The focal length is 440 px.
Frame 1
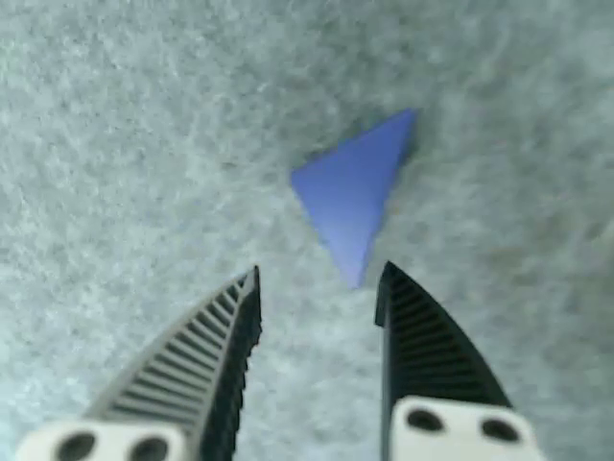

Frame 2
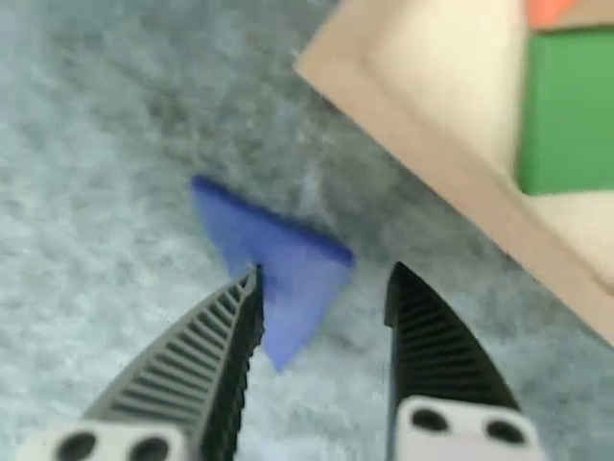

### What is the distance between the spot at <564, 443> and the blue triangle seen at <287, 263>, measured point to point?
131 mm

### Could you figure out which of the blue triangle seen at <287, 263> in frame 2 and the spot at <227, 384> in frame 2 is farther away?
the blue triangle seen at <287, 263> in frame 2

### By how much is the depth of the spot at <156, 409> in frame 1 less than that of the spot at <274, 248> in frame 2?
36 mm

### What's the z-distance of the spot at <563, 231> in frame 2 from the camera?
115 mm

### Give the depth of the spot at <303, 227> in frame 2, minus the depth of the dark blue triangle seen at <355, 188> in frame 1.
-26 mm

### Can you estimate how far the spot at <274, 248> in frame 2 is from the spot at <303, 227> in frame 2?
10 mm

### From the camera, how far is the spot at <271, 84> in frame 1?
145 mm

